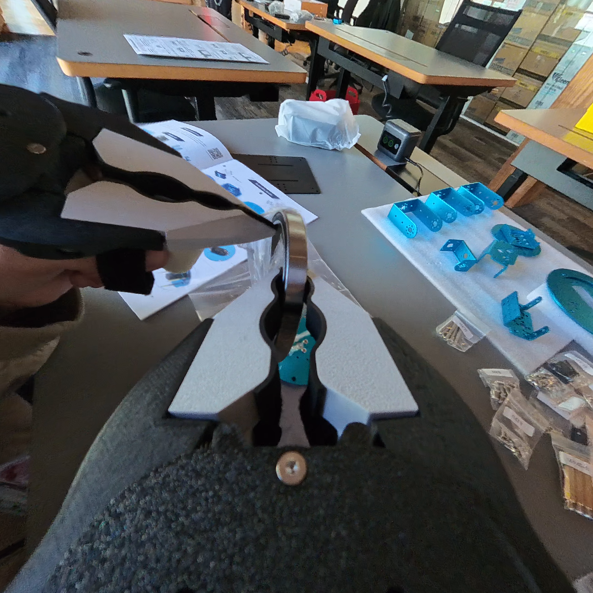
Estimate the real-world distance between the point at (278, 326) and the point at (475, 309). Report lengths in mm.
321
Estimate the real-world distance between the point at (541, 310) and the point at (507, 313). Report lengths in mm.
70
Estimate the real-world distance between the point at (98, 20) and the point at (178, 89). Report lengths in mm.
533
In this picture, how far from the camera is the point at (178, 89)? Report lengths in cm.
81.7
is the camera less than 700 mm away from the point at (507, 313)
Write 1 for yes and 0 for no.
1
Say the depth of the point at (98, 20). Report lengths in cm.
94.5
